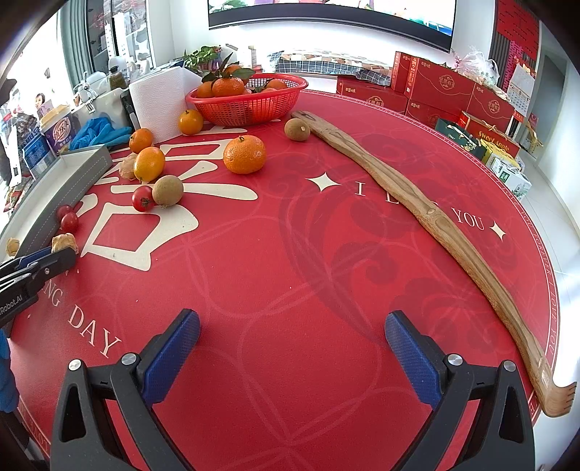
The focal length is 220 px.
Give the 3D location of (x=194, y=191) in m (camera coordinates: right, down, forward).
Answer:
(-0.085, -0.049, 0.178)

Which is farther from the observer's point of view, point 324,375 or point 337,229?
point 337,229

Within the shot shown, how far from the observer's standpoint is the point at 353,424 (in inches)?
3.21

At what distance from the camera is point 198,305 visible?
119mm

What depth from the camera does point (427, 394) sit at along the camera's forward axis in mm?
58

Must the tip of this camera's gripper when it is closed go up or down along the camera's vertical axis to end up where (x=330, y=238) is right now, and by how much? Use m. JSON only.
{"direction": "up", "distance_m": 0.043}

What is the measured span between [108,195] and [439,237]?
0.327 meters

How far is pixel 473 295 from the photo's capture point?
12.0cm

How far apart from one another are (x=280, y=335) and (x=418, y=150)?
0.274m

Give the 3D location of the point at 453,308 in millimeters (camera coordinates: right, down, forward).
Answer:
(106, 40, 116)

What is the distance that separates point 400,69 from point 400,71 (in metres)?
0.021

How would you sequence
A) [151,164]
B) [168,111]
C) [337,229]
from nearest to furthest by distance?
[337,229]
[151,164]
[168,111]

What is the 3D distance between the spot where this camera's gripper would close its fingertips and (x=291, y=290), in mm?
13

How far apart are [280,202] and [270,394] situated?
0.131 metres

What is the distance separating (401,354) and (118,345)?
16.0cm

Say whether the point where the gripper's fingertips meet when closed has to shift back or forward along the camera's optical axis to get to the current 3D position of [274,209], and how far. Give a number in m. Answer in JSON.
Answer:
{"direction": "forward", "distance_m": 0.035}

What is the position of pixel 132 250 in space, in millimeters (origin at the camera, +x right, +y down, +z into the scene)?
(-122, 2, 141)

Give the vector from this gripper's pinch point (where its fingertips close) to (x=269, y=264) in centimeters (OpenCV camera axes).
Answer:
(-1.5, -2.6, 0.7)

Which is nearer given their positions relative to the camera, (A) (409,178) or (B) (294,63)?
(A) (409,178)

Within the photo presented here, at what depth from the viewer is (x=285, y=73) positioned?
44.64 inches

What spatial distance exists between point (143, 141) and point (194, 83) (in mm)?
122

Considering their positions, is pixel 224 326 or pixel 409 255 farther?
pixel 409 255

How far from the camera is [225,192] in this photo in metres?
0.176

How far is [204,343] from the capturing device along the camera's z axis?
106 millimetres

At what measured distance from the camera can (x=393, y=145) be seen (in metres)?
0.238

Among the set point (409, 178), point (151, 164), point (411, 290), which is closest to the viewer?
point (411, 290)

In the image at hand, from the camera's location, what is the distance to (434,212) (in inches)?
6.15
